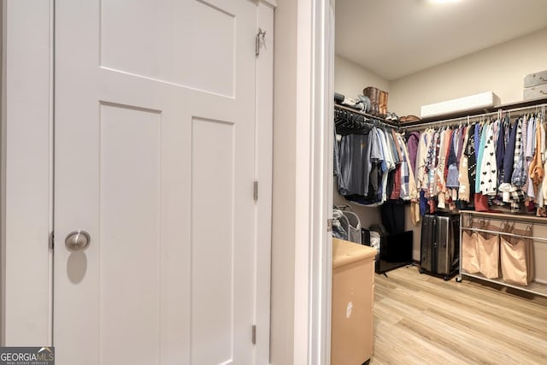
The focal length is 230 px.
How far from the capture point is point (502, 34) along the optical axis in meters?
2.41

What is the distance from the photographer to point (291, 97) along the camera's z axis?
1.12 metres

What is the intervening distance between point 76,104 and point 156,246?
1.84ft

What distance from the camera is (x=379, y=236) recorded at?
289 cm

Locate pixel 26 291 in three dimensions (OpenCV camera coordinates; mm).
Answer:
(-739, 324, 696)

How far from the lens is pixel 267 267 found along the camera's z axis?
123 centimetres

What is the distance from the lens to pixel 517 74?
8.19 ft

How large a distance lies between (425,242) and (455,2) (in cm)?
241

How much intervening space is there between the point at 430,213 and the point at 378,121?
52.1 inches

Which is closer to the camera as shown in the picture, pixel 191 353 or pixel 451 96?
pixel 191 353

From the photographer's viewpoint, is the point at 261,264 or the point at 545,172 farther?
the point at 545,172

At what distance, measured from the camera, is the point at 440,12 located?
2.08 meters

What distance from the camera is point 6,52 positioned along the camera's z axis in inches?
26.0

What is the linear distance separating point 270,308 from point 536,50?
3.55 m

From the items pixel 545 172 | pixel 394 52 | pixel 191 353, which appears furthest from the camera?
pixel 394 52

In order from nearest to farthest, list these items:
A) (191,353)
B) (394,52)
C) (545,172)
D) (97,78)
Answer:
(97,78)
(191,353)
(545,172)
(394,52)

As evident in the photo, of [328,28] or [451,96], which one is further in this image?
[451,96]

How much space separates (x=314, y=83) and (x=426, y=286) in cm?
261

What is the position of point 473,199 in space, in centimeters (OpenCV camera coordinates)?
(224, 19, 261)

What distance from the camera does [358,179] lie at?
2.66 meters

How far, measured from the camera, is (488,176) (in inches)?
92.5

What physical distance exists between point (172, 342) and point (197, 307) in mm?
151

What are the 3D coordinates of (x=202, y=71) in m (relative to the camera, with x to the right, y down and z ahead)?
(-0.31, -0.48, 1.01)
